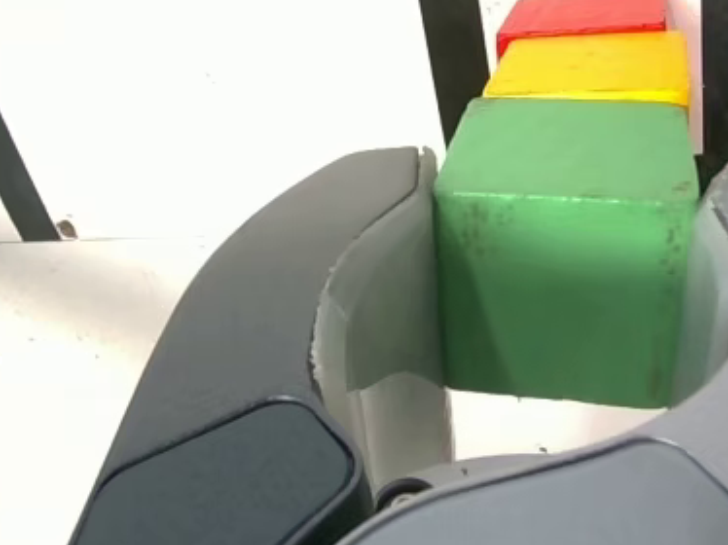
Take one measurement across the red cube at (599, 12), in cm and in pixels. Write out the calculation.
Real span ≈ 4.5 cm
Edge pixels: (498, 30), (669, 0)
Span in the image = sqrt((669 - 498)^2 + (30 - 0)^2) = 174 px
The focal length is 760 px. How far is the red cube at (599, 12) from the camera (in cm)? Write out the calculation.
Distance = focal length * real span / span in the image = 760 * 4.5 / 174 = 19.7 cm
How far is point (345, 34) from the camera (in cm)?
23.7
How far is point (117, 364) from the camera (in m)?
0.341
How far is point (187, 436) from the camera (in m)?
0.072
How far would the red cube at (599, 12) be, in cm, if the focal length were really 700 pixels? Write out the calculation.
Distance = focal length * real span / span in the image = 700 * 4.5 / 174 = 18.1 cm
